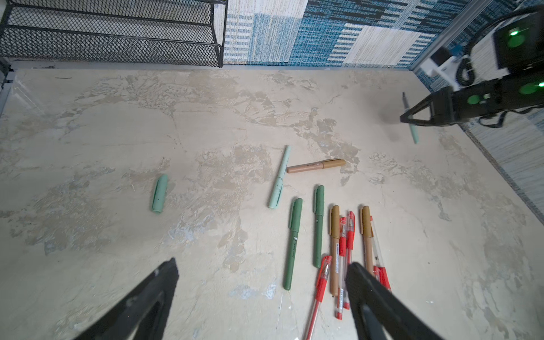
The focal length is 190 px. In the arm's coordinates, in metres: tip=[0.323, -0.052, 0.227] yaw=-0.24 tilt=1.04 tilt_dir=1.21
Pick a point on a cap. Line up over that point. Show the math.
Cap: at (159, 193)
Spot straight below the gripper: (228, 287)
Offset right in the picture ≈ -0.116 m
Offset up in the picture ≈ 0.117 m
Picture right, in the arm's axes = (cos(yaw), sin(yaw)) = (cos(-0.24), sin(-0.24)) = (0.971, -0.238)
Picture up, in the arm's axes = (-sin(yaw), cos(yaw)) = (0.238, 0.971)
Move = offset right × picture right + offset up × picture up = -0.116 × (0.971, -0.238) + 0.117 × (0.238, 0.971) = (-0.085, 0.141) m
Goal = tip + move = (0.323, -0.052) + (-0.085, 0.141) = (0.238, 0.089) m
Length of the move = √((-0.085)² + 0.141²) = 0.165 m
Lined up to begin with (within 0.02 m)? 0.165 ≥ 0.02, so no
